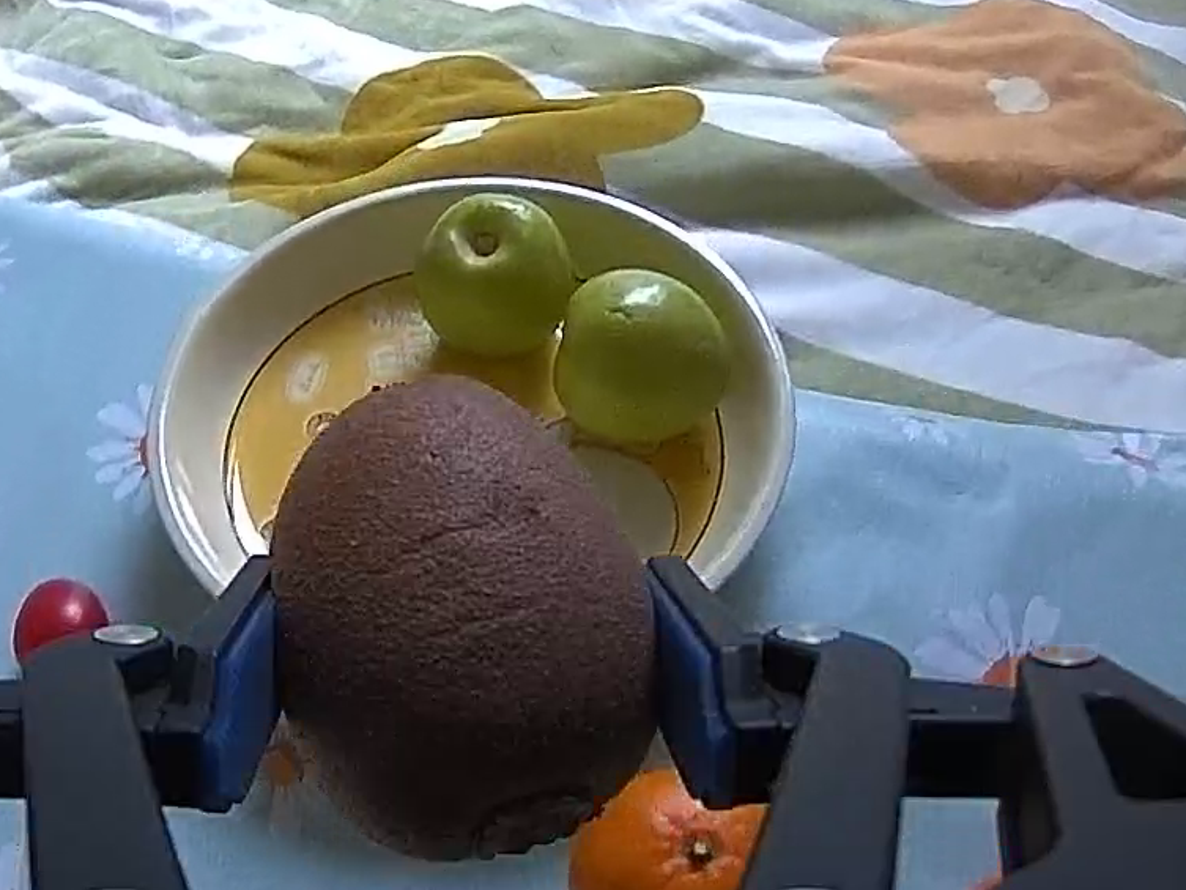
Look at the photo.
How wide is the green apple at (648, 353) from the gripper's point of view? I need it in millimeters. about 52 mm
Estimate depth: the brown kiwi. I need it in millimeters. about 113 mm
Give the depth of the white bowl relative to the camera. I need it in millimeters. about 421 mm
